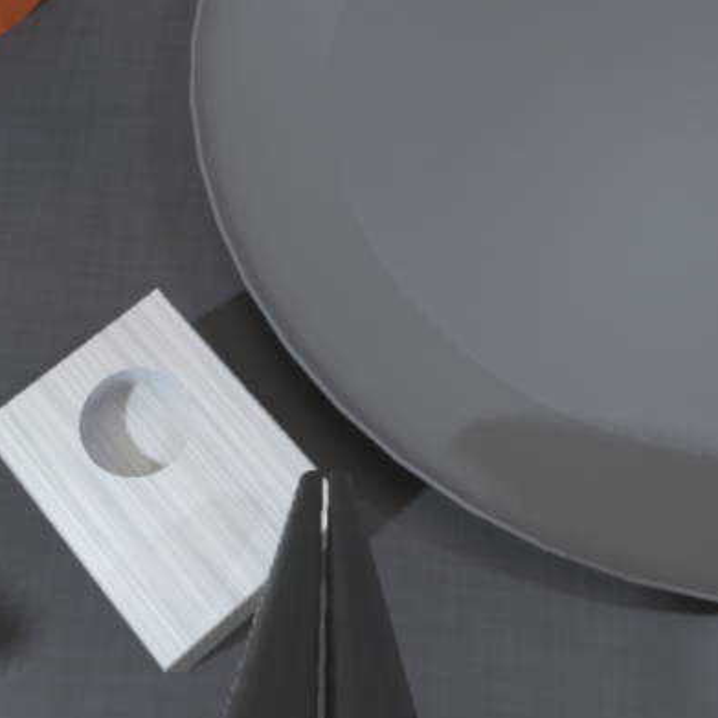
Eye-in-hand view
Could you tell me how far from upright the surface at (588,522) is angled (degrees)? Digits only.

64

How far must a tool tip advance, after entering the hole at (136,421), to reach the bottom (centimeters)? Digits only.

1

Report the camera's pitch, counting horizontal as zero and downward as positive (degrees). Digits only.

71

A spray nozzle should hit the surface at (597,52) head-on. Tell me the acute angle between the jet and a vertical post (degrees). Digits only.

0

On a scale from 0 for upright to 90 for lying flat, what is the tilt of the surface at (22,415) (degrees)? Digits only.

90

